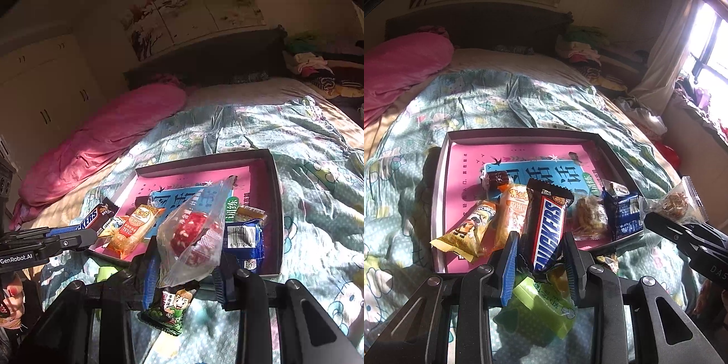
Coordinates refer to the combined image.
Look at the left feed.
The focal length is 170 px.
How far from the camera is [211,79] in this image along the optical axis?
174.3cm

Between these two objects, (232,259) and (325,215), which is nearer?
(232,259)

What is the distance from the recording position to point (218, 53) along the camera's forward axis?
5.073 feet

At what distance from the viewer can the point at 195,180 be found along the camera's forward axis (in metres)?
0.326

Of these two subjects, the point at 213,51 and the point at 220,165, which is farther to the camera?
the point at 213,51

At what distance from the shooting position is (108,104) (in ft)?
2.814

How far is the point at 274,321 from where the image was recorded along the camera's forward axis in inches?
3.77

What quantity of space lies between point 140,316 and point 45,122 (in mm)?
2611

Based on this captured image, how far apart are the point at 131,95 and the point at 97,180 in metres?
0.570

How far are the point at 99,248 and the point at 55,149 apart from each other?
2.190ft

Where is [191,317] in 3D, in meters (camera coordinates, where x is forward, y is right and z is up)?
(0.143, 0.009, -0.145)

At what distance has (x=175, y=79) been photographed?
3.909 ft

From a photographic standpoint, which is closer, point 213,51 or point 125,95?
point 125,95

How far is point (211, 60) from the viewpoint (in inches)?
63.80

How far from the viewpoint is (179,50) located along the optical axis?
5.607ft

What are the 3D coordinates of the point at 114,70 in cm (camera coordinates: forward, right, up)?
(217.5, -106.9, 179.8)
